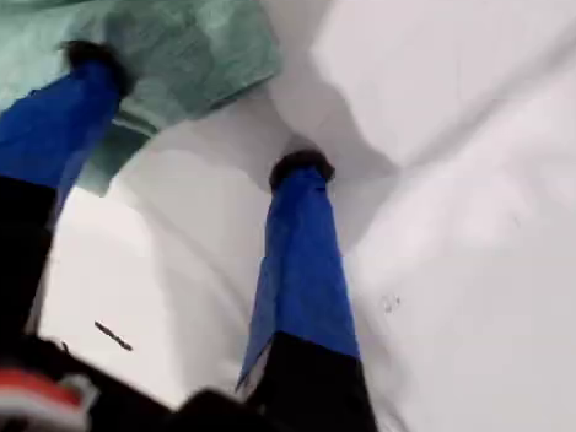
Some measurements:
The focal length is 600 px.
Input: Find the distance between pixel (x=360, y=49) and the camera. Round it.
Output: approximately 17 cm
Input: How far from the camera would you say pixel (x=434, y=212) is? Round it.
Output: approximately 19 cm
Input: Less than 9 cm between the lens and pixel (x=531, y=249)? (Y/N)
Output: N
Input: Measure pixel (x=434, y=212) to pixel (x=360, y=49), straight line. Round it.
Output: approximately 6 cm
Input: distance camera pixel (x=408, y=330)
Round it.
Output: approximately 22 cm
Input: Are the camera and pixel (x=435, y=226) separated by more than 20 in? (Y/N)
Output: N
